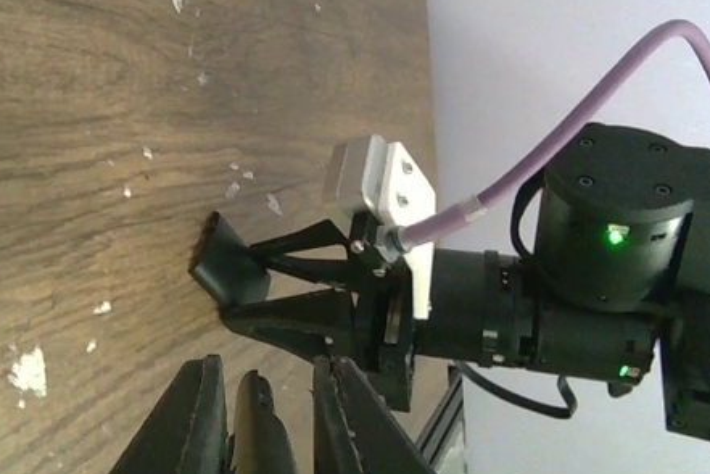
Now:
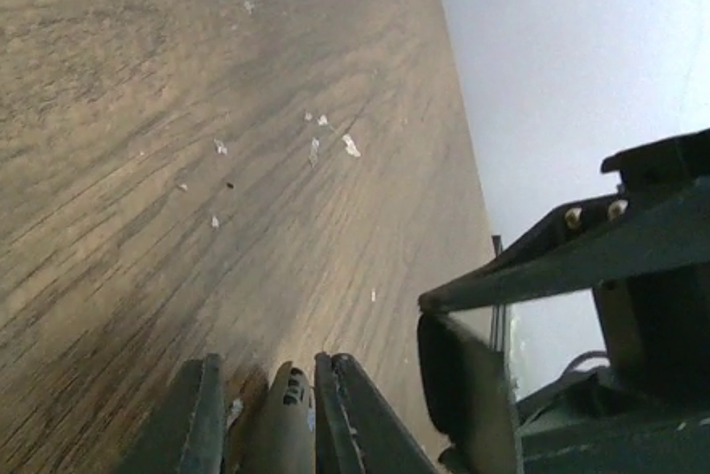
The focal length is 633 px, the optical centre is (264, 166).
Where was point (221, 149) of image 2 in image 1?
[147, 154]
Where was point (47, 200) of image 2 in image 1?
[21, 129]
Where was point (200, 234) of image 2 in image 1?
[113, 194]
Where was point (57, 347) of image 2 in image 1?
[1, 200]
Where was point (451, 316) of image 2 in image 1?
moved
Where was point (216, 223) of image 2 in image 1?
[128, 194]
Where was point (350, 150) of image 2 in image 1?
[271, 207]
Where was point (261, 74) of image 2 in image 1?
[198, 124]
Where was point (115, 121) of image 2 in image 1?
[75, 108]
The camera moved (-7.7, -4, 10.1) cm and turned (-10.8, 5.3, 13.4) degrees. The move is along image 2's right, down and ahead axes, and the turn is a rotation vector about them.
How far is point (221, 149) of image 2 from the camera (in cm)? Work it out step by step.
In image 1: (147, 154)
Lens distortion: small
Corrected for the turn = (147, 154) rotated by (10.8, -5.3, -13.4) degrees = (69, 68)
Disparity in x = 69 − 221 = -152 px
Pixels from centre = 69 − 264 = -195 px
Depth = (focal length × move right − pixels from centre × move ahead) / disparity = (633 × (-7.7) − (-195) × 10.1) / (-152) = (-4874.1 − (-1969.5)) / (-152) = -2904.6 / (-152) = 19.1 cm
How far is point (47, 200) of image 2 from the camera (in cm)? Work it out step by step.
In image 1: (21, 129)
Lens distortion: small
Corrected for the turn = (21, 129) rotated by (10.8, -5.3, -13.4) degrees = (-71, 72)
Disparity in y = 72 − 200 = -128 px
Pixels from centre = 72 − 166 = -94 px
Depth = (focal length × move down − pixels from centre × move ahead) / disparity = (633 × (-4) − (-94) × 10.1) / (-128) = (-2532 − (-949.4)) / (-128) = -1582.6 / (-128) = 12.4 cm
